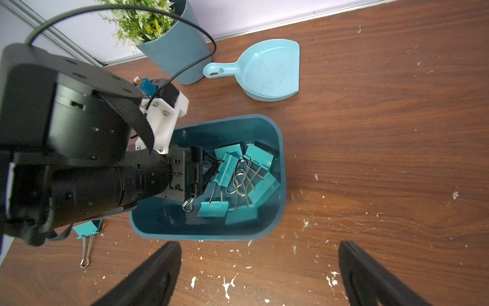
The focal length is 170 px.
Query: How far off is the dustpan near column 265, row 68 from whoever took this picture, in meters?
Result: About 0.379 m.
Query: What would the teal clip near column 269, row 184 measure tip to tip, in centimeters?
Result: About 5.2 cm.
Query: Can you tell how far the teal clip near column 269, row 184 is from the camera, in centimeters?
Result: About 27.3 cm.
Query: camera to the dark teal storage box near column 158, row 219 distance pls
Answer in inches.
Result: About 11.7 in.
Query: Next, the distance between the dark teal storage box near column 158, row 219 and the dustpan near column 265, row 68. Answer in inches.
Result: About 13.9 in.
